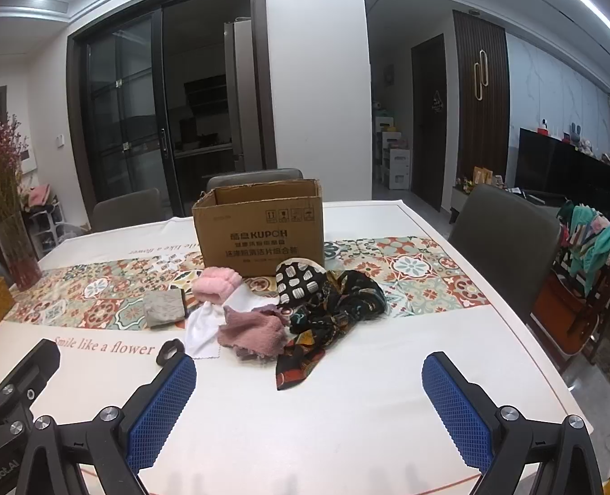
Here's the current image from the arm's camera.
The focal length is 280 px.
Along the camera's viewing axis, pixel (198, 335) is 15 inches out.
Weighing pixel (318, 145) against pixel (405, 466) for camera distance, the nearer is pixel (405, 466).
Along the camera's viewing axis, pixel (432, 132) is 115 inches out.
Measured point to point, pixel (318, 145) and pixel (198, 335) are 58 inches apart.
The distance from the camera to pixel (184, 275) exceeds that to pixel (255, 208) by 4 inches.
